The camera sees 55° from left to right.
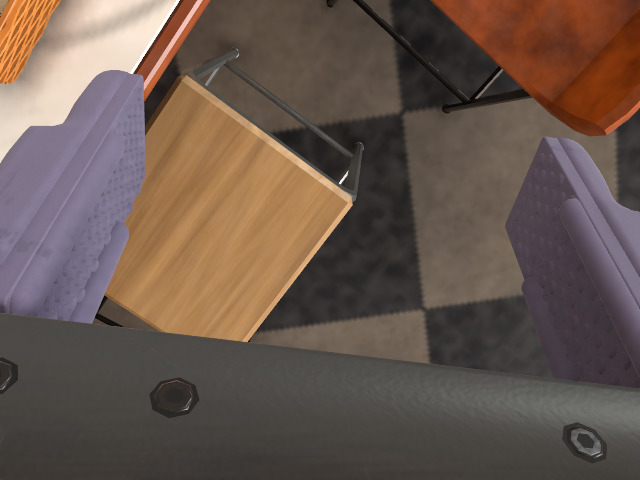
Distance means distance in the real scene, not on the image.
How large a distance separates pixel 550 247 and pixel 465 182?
5.135 ft

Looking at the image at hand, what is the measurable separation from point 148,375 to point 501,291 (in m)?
1.761

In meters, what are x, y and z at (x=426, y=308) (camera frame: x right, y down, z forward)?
(0.305, 0.196, 1.747)

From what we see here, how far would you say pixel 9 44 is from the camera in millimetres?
630

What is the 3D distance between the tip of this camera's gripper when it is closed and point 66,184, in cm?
6.9

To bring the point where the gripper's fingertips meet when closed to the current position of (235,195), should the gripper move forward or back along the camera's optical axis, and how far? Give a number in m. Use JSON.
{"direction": "forward", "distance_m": 0.742}

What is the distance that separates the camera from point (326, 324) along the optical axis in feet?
5.766

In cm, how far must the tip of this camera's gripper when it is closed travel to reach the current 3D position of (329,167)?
149.8

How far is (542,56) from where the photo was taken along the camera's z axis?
0.850 meters

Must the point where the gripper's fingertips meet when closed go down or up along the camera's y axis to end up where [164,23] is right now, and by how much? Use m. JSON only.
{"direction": "up", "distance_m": 0.222}

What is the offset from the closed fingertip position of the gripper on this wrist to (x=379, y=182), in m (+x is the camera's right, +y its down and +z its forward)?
(0.157, -0.135, 1.500)

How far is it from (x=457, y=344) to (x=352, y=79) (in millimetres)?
812

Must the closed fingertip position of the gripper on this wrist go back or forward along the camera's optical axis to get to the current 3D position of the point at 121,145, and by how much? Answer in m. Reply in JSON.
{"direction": "back", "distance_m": 0.034}

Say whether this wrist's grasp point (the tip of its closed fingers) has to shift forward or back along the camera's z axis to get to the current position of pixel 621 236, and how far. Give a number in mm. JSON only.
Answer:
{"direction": "back", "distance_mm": 37}

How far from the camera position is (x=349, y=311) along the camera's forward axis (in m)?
1.748

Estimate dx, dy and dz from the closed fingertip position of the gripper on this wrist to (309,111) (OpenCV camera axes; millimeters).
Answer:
(-32, -317, 1449)

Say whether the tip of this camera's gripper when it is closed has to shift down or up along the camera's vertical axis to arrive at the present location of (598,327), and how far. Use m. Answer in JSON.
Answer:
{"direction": "down", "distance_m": 0.037}

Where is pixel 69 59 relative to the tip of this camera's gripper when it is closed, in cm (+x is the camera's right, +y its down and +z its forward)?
(-28.9, -18.4, 54.0)

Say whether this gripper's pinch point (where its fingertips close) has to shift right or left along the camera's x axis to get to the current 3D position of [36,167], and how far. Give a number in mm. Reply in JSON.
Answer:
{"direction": "left", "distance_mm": 53}

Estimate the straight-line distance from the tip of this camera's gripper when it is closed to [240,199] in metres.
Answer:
0.754
